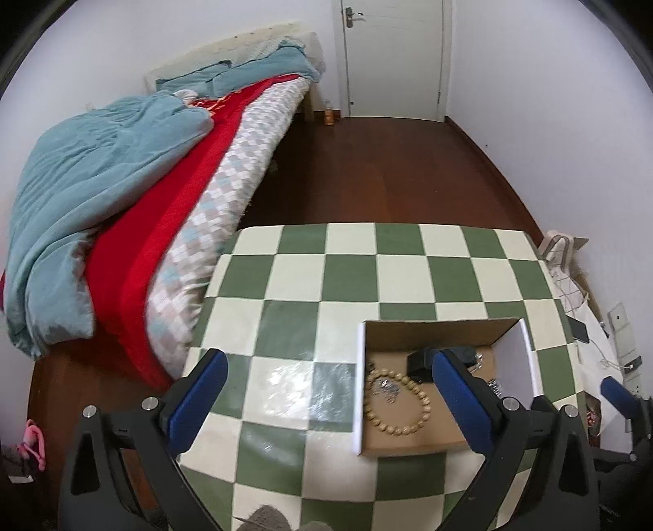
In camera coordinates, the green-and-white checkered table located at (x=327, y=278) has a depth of 34.1 cm.
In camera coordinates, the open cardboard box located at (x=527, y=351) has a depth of 18.4 cm.
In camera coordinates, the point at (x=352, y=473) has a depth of 19.7 cm.
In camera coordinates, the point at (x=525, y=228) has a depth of 97.1 cm.
